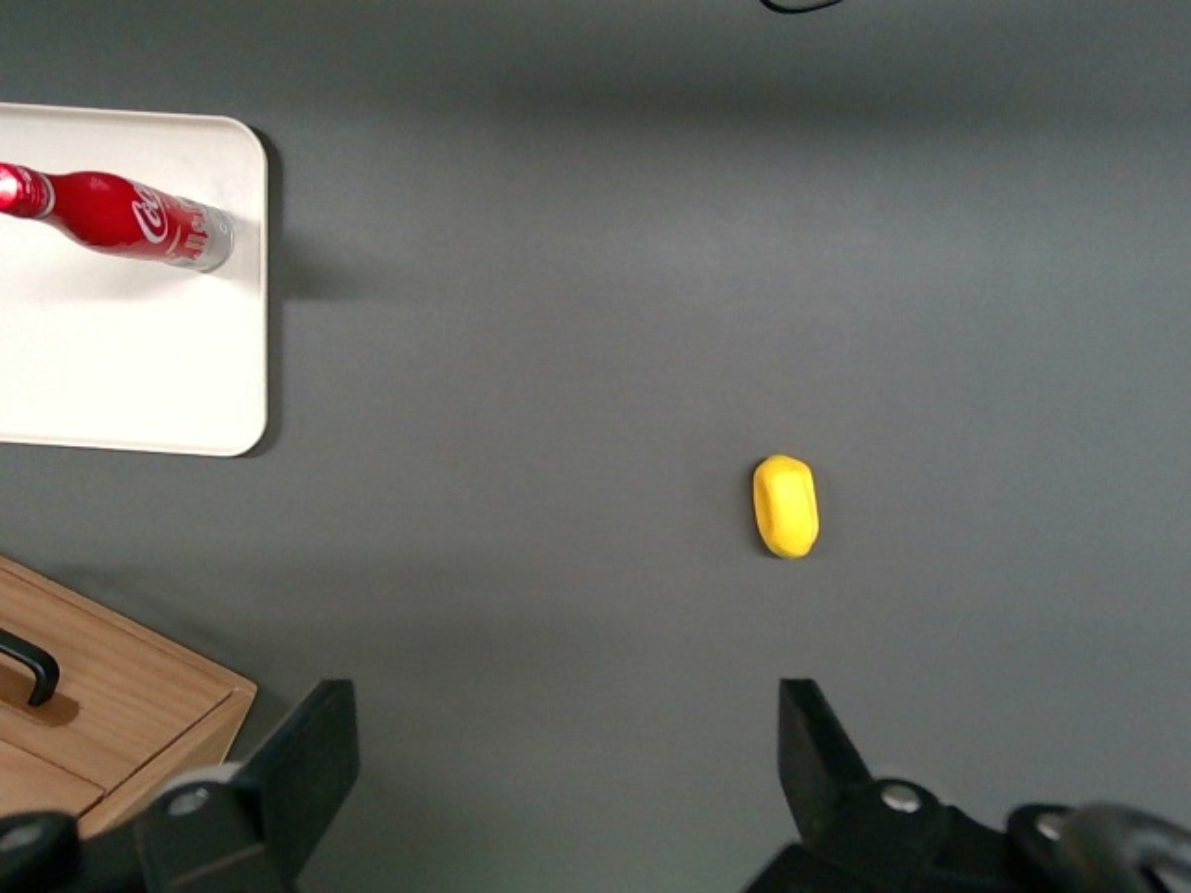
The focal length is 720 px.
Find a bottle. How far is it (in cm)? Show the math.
Pixel: (114, 214)
Edge pixels: (104, 252), (123, 177)
Size in the image = √((123 − 104)² + (252 − 177)²) = 77 px
Physical size ≈ 5.0 cm
Distance from the camera = focal length × physical size ÷ size in the image = 720 × 5.0 ÷ 77 = 46.8 cm
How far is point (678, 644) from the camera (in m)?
0.610
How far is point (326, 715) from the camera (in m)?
0.126
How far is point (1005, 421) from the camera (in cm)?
58.3
